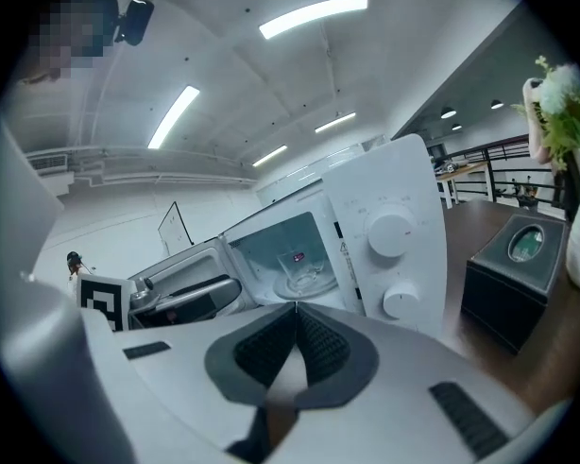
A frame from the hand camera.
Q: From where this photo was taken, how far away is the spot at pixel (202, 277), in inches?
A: 13.0
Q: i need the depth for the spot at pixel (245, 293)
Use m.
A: 0.392
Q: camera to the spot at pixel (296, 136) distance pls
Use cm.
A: 477.6
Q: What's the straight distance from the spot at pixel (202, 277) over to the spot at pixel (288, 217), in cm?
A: 28.7
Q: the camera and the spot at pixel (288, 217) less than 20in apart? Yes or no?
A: Yes
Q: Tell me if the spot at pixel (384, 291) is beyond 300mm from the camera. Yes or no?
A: No
